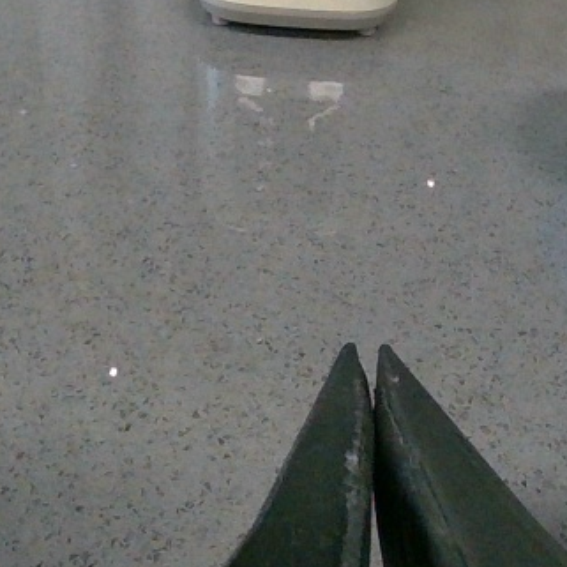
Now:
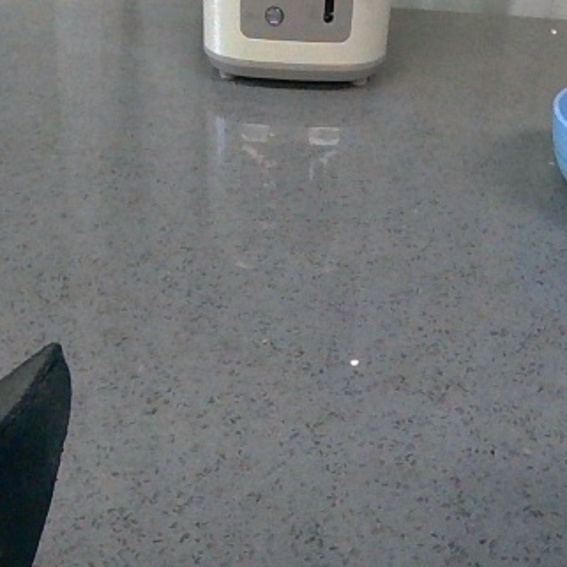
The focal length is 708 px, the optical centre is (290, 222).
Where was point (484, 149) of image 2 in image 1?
[506, 111]
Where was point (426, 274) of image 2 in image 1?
[444, 259]
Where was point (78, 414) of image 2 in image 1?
[38, 430]
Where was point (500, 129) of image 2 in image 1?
[523, 88]
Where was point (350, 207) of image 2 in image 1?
[357, 177]
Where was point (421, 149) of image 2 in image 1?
[436, 109]
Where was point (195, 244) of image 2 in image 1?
[180, 219]
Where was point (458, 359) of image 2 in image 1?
[482, 365]
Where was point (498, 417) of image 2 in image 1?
[530, 439]
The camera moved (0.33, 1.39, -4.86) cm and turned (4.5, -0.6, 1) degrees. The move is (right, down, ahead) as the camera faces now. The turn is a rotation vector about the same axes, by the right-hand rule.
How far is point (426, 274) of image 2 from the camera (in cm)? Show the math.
Match in image 1: (444, 259)
Lens distortion: small
With the camera's turn undone = (444, 259) rotated by (-4.5, 0.6, -1) degrees = (454, 312)
Disparity in y = 312 - 274 = 38 px
Pixels from centre = 312 - 222 = 90 px
Depth = (focal length * move down - pixels from centre * move ahead) / disparity = (708 * 1.39 - 90 * (-4.86)) / 38 = (984.12 - (-437.4)) / 38 = 1421.52 / 38 = 37.4 cm
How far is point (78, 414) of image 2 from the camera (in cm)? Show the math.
Match in image 1: (38, 430)
Lens distortion: small
With the camera's turn undone = (38, 430) rotated by (-4.5, 0.6, -1) degrees = (44, 496)
Disparity in y = 496 - 414 = 82 px
Pixels from centre = 496 - 222 = 274 px
Depth = (focal length * move down - pixels from centre * move ahead) / disparity = (708 * 1.39 - 274 * (-4.86)) / 82 = (984.12 - (-1331.64)) / 82 = 2315.76 / 82 = 28.2 cm
